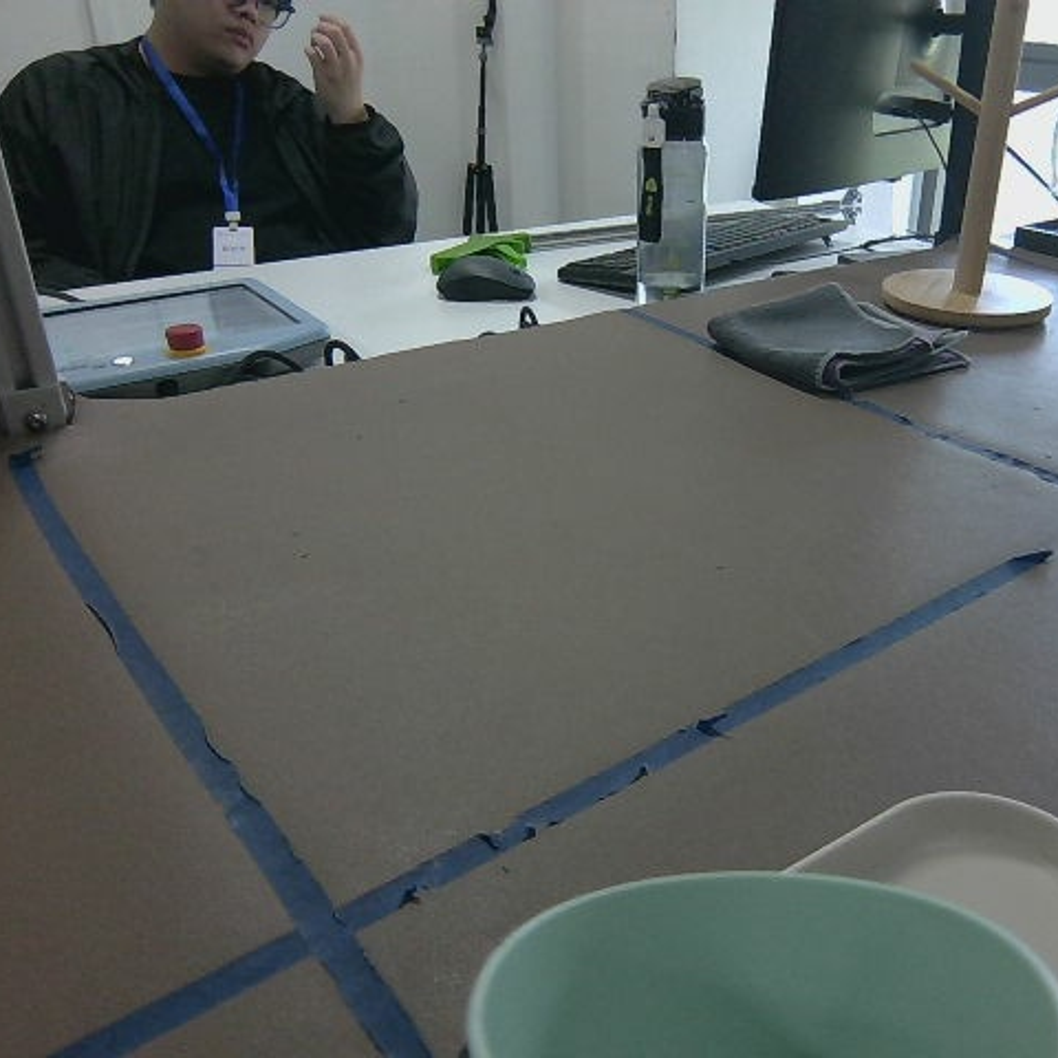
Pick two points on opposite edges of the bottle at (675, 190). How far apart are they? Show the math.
Physical span ≈ 6.2 cm
Opposite edges: (640, 190), (704, 190)
Span in the image = 704 − 640 = 64 px
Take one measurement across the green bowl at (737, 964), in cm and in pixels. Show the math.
Physical span ≈ 9.0 cm
Opposite edges: (486, 965), (1043, 965)
Span in the image = 1043 − 486 = 557 px
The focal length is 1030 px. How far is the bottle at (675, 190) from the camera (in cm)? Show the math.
Distance = focal length × physical span / span in the image = 1030 × 6.2 / 64 = 99.8 cm
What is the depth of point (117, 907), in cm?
26.1
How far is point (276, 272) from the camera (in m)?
1.22
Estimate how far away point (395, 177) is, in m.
1.59
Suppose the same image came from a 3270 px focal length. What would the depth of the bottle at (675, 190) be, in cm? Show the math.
Distance = focal length × physical span / span in the image = 3270 × 6.2 / 64 = 316.8 cm
